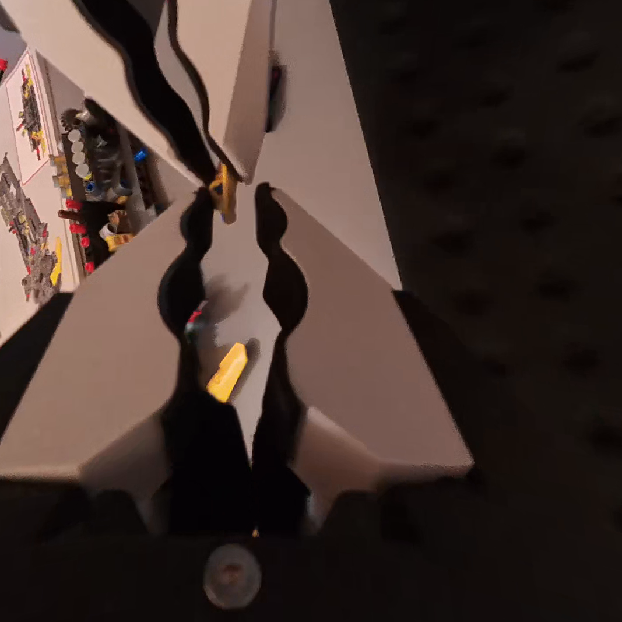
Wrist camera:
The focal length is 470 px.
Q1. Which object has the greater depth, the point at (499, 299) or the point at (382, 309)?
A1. The point at (499, 299).

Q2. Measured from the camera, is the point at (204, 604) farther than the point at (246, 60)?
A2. No.

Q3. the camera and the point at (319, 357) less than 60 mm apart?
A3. No.

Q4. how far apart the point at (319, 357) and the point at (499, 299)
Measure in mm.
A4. Around 99 mm.

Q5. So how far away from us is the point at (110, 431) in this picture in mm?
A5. Around 67 mm.

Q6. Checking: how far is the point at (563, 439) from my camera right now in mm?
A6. Around 158 mm.

